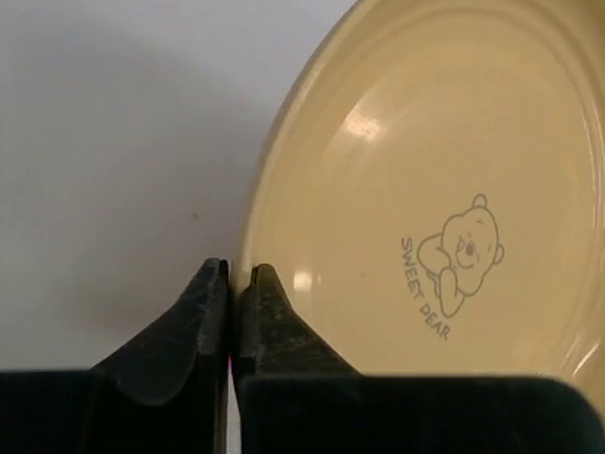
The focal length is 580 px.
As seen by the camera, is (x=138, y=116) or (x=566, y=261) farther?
(x=138, y=116)

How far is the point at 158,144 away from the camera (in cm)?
29.1

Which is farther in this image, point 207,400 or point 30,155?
point 30,155

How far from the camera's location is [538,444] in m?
0.033

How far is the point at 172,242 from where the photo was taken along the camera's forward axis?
0.288 meters

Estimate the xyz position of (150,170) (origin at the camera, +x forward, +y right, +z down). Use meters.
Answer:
(0.286, -0.077, -0.029)

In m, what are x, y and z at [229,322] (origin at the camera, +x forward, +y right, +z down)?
(0.120, -0.015, 0.020)

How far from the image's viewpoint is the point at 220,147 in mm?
313

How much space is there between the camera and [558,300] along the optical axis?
21.8 centimetres

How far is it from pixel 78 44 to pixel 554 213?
0.225 m

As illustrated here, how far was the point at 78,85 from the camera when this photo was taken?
26.9 centimetres

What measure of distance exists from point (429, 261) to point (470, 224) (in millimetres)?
21

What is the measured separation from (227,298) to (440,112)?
8.9 centimetres

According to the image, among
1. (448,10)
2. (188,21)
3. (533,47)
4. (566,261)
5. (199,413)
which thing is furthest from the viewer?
(188,21)

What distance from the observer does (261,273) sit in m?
0.133

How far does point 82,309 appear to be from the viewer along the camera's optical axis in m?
0.257

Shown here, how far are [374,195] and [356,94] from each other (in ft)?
0.094

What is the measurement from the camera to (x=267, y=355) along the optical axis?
88 millimetres

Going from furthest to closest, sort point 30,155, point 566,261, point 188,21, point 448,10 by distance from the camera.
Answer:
point 188,21, point 30,155, point 566,261, point 448,10

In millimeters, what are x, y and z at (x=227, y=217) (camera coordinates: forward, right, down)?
(310, -41, -5)

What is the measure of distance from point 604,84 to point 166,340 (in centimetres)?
18.2

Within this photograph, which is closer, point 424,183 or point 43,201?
point 424,183

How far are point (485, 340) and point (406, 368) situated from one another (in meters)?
0.034
